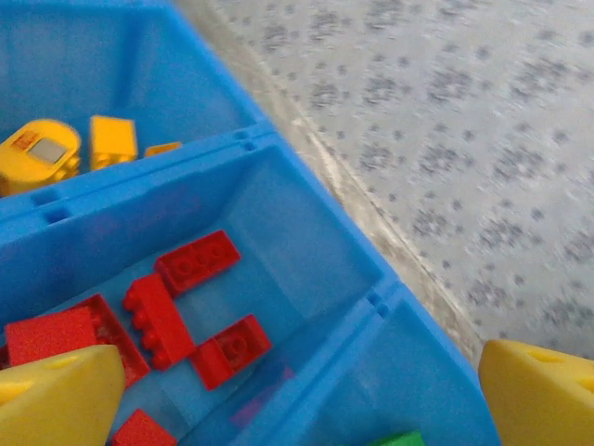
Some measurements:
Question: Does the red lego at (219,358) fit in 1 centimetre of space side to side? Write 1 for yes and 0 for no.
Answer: 0

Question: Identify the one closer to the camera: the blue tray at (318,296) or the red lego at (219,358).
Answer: The red lego.

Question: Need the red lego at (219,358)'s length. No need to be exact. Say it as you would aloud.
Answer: Six centimetres.

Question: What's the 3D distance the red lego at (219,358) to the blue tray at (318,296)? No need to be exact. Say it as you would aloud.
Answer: Ten centimetres.

